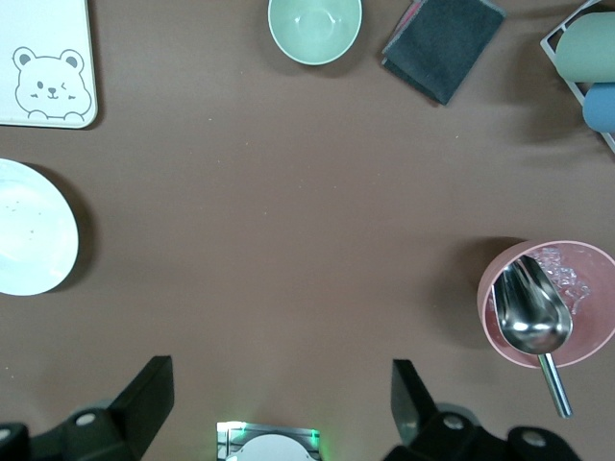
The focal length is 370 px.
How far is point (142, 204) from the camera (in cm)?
60.1
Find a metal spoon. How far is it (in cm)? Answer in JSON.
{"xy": [534, 319], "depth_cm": 54.6}
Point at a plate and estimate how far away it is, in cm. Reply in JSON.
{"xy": [39, 237], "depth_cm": 61.6}
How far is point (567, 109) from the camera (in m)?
0.543
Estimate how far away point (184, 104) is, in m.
0.559
